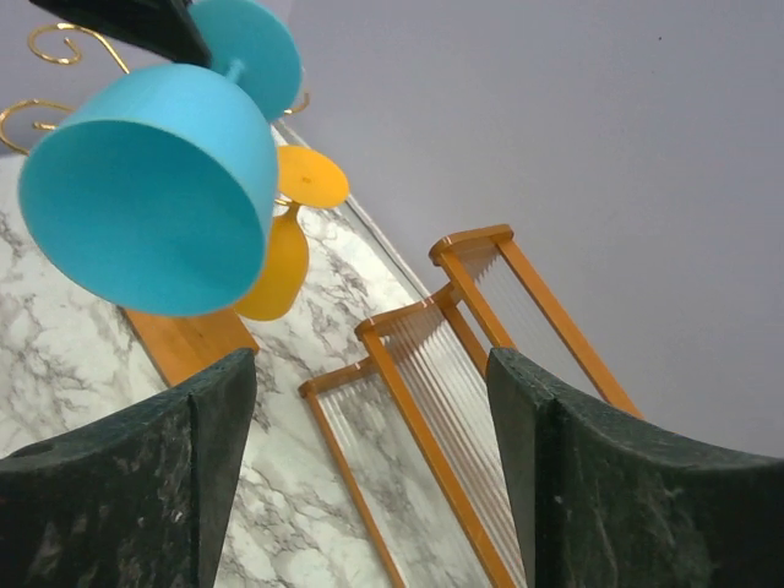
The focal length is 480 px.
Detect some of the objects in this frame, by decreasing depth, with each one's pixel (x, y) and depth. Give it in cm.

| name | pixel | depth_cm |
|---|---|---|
| wooden dish rack | [429, 355] | 74.2 |
| yellow wine glass | [309, 178] | 41.4 |

